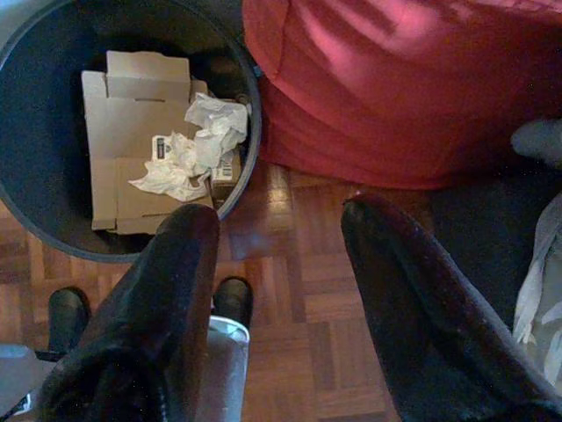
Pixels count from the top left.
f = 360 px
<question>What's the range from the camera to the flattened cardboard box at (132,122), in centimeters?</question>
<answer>48.9</answer>
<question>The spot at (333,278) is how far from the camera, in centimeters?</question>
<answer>64.4</answer>
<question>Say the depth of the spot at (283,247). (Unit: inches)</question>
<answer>25.4</answer>
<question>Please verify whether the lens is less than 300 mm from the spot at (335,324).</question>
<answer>Nope</answer>
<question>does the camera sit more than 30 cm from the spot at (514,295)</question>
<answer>Yep</answer>
